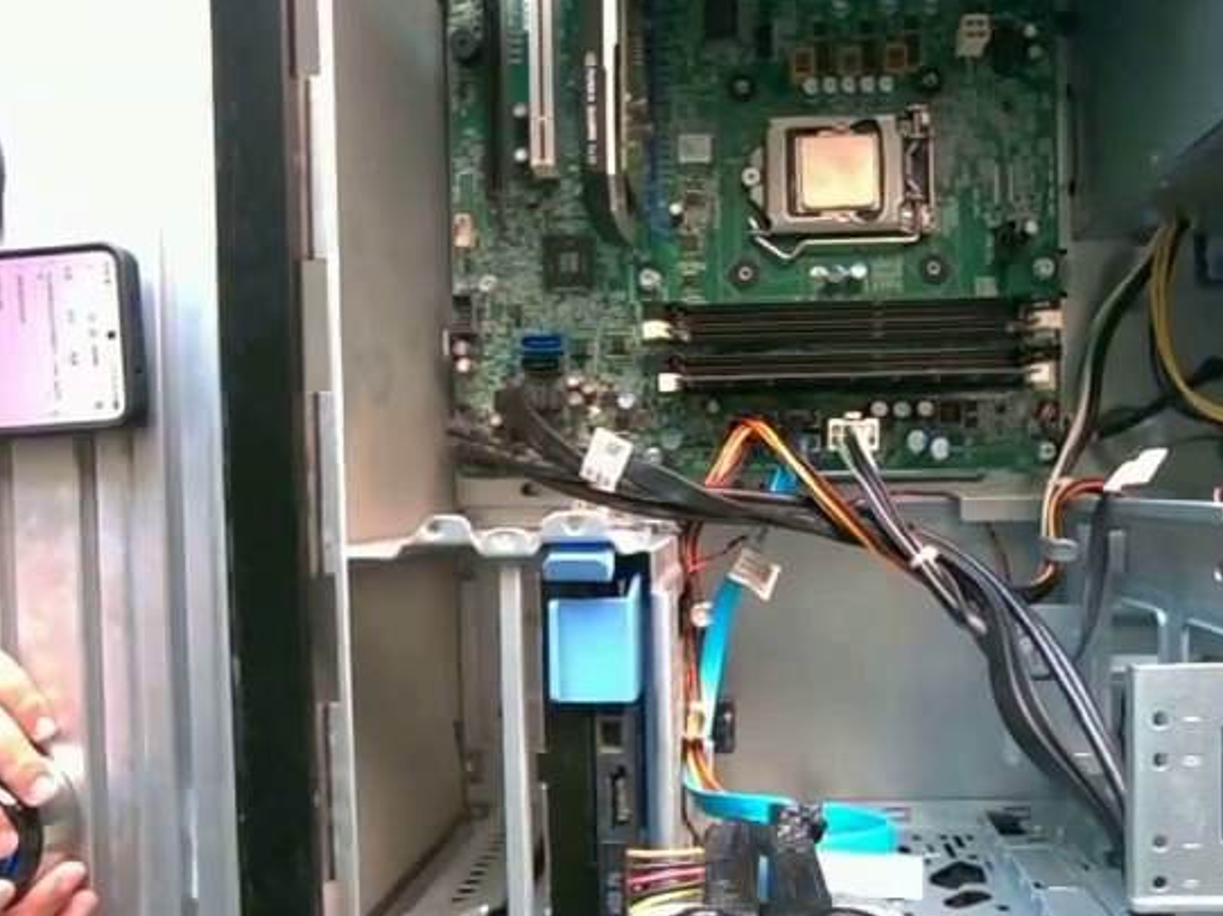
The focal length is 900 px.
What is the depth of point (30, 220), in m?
0.389
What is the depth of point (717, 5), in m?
0.356
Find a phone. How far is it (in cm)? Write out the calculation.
Location: (55, 333)
Edges: (65, 247), (65, 430)
Size in the image = 430 - 247 = 183 px
True size ≈ 7.8 cm
Distance from the camera = focal length × true size / size in the image = 900 × 7.8 / 183 = 38.4 cm
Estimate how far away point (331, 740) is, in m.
0.218
